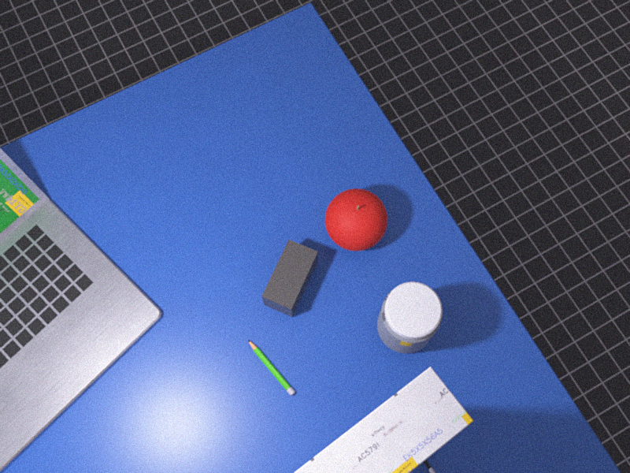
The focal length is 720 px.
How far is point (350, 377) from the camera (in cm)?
86.6
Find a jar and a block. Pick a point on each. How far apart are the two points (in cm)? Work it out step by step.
Jar: pixel (409, 317), depth: about 79.3 cm
Block: pixel (290, 278), depth: about 86.1 cm
Gap across the image: about 14.0 cm
Depth gap = 86.1 - 79.3 = 6.8 cm
Total distance = sqrt(gap across the image^2 + depth gap^2) = sqrt(14.0^2 + 6.8^2) = 15.6 cm
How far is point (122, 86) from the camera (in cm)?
179.7
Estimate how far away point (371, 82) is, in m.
1.80
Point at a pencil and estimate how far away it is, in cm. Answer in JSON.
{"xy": [272, 369], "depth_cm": 86.3}
